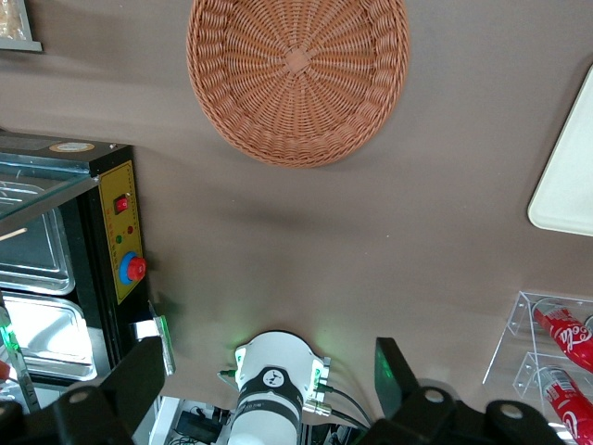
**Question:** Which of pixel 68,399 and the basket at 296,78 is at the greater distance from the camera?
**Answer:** The basket at 296,78.

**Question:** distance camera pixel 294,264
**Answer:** 67.2 centimeters.

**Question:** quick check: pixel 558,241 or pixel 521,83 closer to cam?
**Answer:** Pixel 521,83.

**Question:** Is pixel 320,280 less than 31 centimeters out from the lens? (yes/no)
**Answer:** No.

